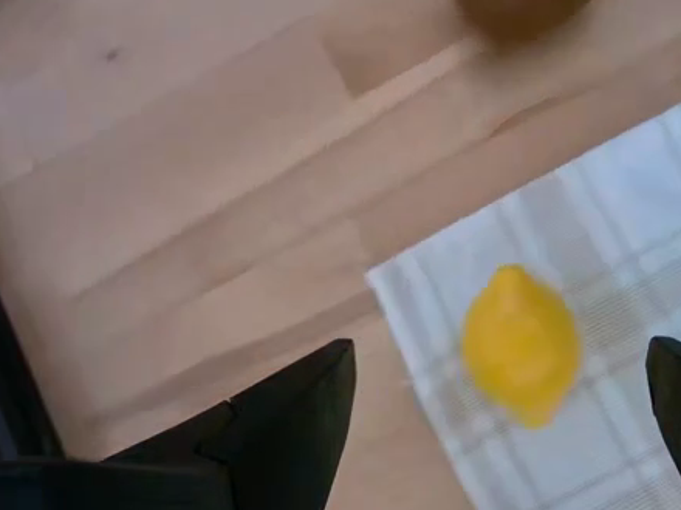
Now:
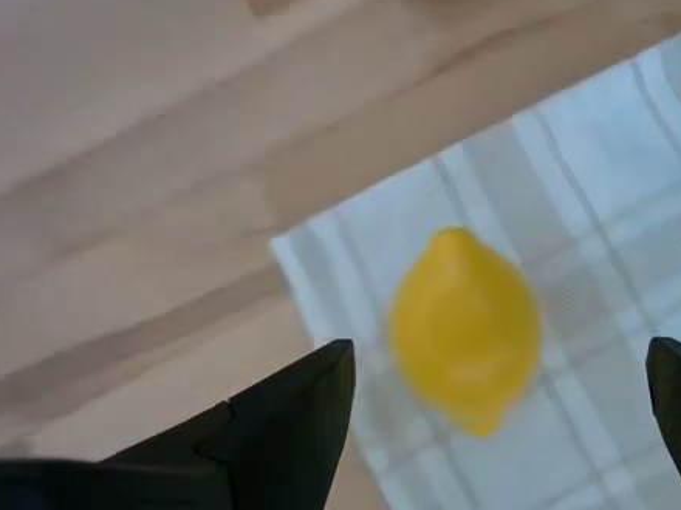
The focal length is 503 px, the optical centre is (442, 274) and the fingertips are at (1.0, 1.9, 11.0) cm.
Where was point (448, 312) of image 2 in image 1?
[507, 331]
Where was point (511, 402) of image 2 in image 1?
[558, 402]
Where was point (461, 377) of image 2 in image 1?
[517, 382]
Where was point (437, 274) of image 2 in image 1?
[497, 301]
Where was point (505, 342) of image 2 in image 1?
[551, 354]
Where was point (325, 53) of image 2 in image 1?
[404, 123]
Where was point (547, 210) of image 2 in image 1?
[587, 245]
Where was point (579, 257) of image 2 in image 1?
[615, 282]
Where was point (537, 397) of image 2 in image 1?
[581, 398]
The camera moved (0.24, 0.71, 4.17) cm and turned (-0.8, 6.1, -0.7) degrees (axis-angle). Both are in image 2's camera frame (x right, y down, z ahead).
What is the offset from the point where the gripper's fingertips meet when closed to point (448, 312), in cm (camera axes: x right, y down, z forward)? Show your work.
In image 1: (507, 331)
Lens distortion: small, but there's too little parallax to triangulate reliably
Depth ≈ 12.8 cm
Right of the camera = (x - centre x) × depth / focal length = (448 - 442) × 12.8 / 503 = 0.2 cm
Down from the camera = (y - centre y) × depth / focal length = (312 - 274) × 12.8 / 503 = 1.0 cm
From the fingertips = (right, down, depth) - fingertips = (0.2, 1.0, 12.8) - (1.0, 1.9, 11.0) = (-0.8, -0.9, 1.8) cm
Would closing now pinch that exact spot? no
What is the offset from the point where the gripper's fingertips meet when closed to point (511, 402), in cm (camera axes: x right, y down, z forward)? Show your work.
In image 1: (558, 402)
Lens distortion: small, but there's too little parallax to triangulate reliably
Depth ≈ 13.9 cm
Right of the camera = (x - centre x) × depth / focal length = (511 - 442) × 13.9 / 503 = 1.9 cm
Down from the camera = (y - centre y) × depth / focal length = (402 - 274) × 13.9 / 503 = 3.5 cm
From the fingertips = (right, down, depth) - fingertips = (1.9, 3.5, 13.9) - (1.0, 1.9, 11.0) = (0.9, 1.6, 2.9) cm
Would closing now pinch that exact spot? no
